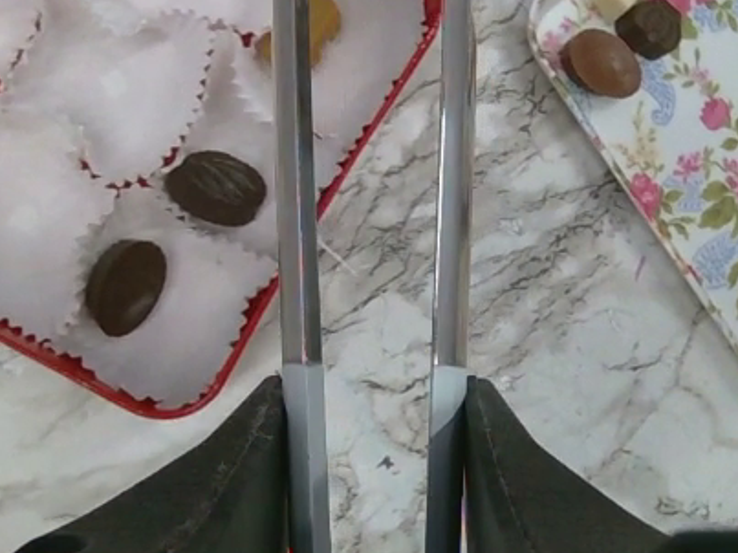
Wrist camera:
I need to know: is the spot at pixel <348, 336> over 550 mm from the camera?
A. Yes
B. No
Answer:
B.
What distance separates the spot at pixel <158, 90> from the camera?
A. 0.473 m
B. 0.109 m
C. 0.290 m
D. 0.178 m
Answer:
C.
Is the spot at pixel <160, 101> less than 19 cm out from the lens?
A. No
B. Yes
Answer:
A.
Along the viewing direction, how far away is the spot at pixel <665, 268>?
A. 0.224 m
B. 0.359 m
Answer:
B.
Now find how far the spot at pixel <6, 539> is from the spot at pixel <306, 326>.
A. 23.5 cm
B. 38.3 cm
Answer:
A.
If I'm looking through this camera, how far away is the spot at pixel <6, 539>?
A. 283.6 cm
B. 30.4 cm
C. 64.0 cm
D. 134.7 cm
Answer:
B.
